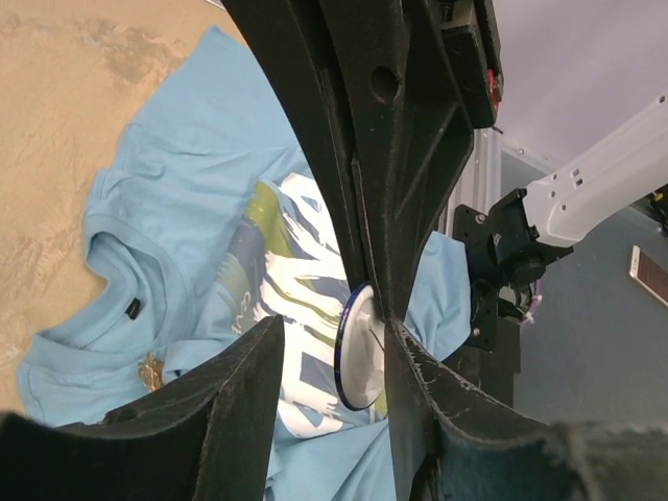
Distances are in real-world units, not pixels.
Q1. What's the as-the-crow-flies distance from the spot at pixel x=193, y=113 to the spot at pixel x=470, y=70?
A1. ~42.8 centimeters.

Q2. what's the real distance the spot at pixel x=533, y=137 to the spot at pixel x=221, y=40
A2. ~51.1 centimeters.

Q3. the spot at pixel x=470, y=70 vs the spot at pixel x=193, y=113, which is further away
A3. The spot at pixel x=193, y=113.

